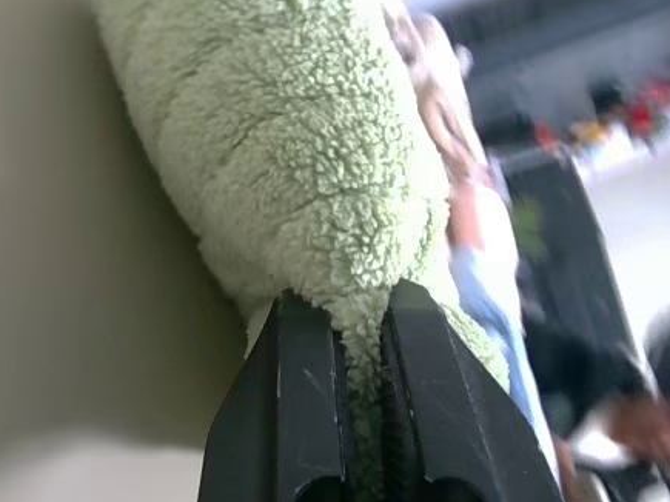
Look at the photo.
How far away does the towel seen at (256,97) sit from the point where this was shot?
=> 8.4 cm.
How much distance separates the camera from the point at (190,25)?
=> The point at (190,25) sits about 8.7 cm away.
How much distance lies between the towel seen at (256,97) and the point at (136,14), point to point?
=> It comes to 2.6 cm.
